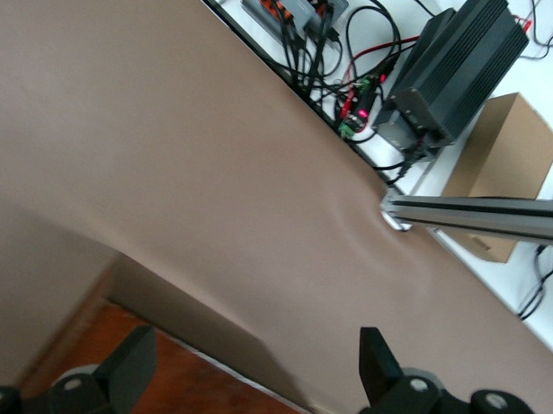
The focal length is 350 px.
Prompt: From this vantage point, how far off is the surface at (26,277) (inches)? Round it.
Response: 18

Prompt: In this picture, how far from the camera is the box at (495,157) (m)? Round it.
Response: 0.65

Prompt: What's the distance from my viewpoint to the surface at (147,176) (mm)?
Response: 493

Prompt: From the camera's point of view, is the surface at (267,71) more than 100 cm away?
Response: no

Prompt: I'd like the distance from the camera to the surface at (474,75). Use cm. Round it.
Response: 55

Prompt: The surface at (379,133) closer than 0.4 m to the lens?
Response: no

